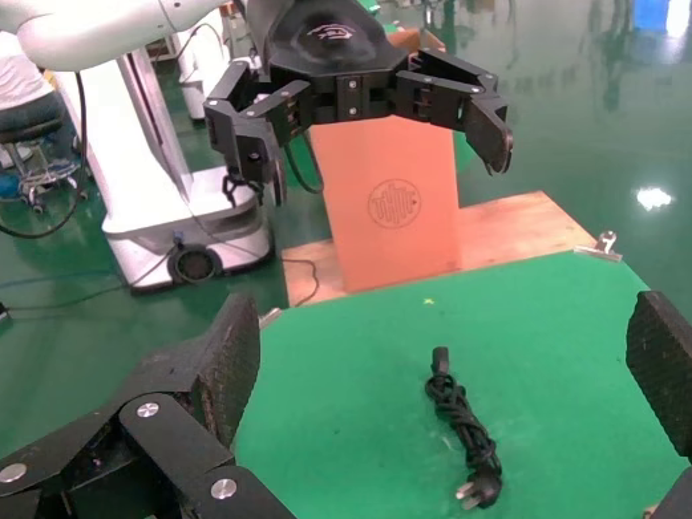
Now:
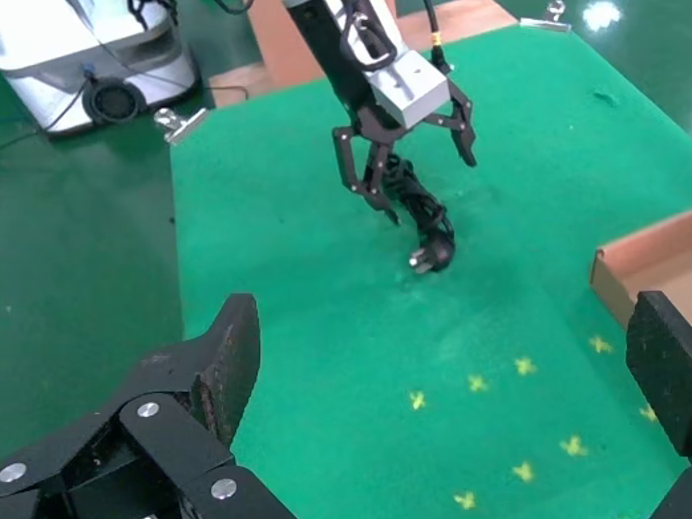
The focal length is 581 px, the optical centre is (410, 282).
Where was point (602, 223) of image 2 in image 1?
[650, 471]
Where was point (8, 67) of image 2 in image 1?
[112, 230]
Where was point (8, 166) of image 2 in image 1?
[90, 314]
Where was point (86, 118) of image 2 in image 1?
[168, 277]
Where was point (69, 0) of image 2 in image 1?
[173, 176]
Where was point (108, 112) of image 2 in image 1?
[187, 273]
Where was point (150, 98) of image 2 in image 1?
[227, 264]
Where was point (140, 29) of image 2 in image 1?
[228, 206]
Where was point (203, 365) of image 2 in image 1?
on the gripper
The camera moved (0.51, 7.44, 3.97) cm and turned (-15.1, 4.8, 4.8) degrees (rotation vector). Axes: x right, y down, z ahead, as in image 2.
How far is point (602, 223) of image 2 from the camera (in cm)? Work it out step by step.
In image 1: (650, 471)
Lens distortion: small
Without the rotation = (650, 471) rotated by (15.1, -4.8, -4.8) degrees = (593, 292)
Disparity in y = 292 - 223 = 69 px
Pixels from centre = 292 - 282 = 10 px
Depth = (focal length * move down - pixels from centre * move ahead) / disparity = (581 * 7.44 - 10 * 3.97) / 69 = (4322.64 - 39.7) / 69 = 4282.94 / 69 = 62.1 cm
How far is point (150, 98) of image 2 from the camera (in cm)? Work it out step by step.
In image 1: (227, 264)
Lens distortion: small
Without the rotation = (227, 264) rotated by (15.1, -4.8, -4.8) degrees = (155, 122)
Disparity in y = 122 - 98 = 24 px
Pixels from centre = 122 - 282 = -160 px
Depth = (focal length * move down - pixels from centre * move ahead) / disparity = (581 * 7.44 - (-160) * 3.97) / 24 = (4322.64 - (-635.2)) / 24 = 4957.84 / 24 = 206.6 cm
